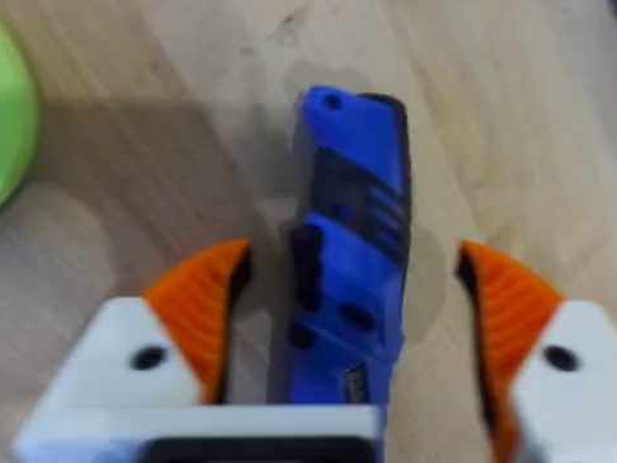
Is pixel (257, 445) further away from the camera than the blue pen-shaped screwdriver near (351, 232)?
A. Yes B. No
B
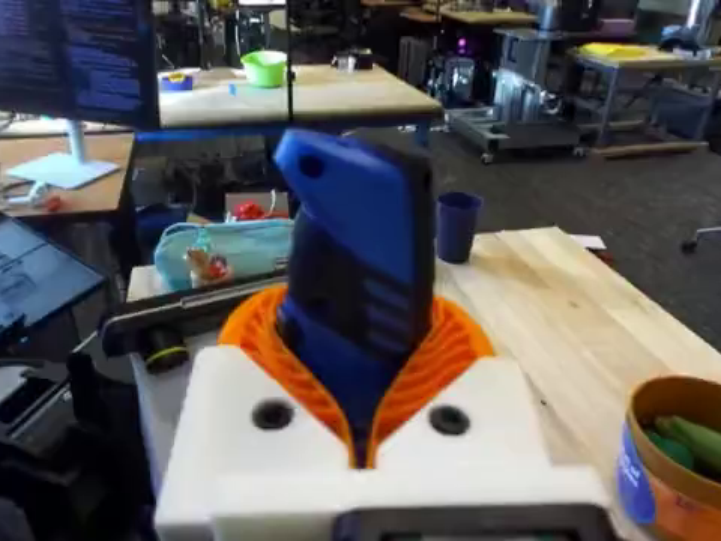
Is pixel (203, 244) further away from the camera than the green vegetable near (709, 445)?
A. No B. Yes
B
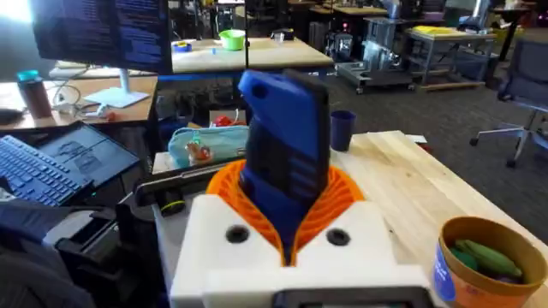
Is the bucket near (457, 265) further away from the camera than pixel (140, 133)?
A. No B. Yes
A
